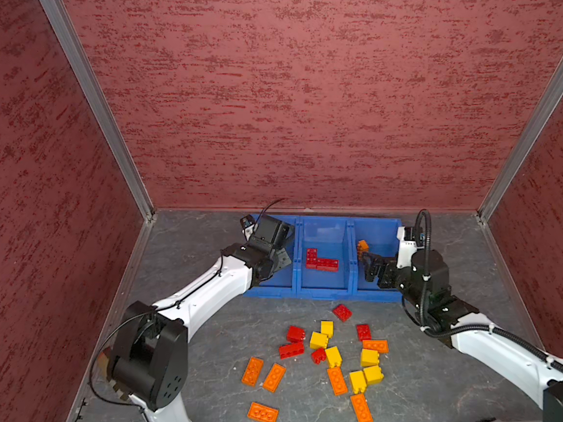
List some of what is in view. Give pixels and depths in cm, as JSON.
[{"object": "orange brick", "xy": [364, 415], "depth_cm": 81.7}, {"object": "yellow brick", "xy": [357, 378], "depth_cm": 85.1}, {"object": "orange brick", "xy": [256, 411], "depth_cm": 81.9}, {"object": "small red brick", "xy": [320, 355], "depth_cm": 88.8}, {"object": "orange brick", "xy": [340, 387], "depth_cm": 85.8}, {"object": "yellow brick below", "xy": [335, 358], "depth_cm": 88.6}]
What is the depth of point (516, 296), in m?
1.088
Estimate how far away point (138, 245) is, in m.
1.206
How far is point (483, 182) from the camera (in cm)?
117.3
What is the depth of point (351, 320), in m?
0.978
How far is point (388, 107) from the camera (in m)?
0.958
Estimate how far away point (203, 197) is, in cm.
123.8
